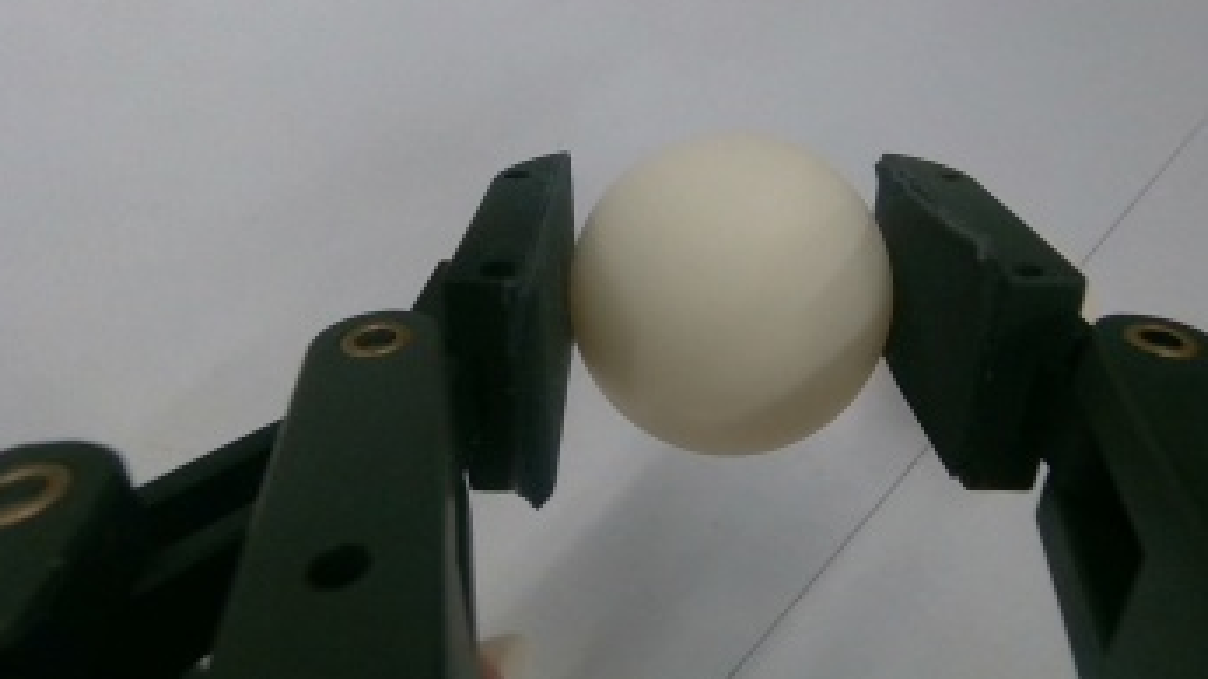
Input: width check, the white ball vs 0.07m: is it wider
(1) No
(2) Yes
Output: (1) No
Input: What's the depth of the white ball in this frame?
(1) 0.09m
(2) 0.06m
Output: (1) 0.09m
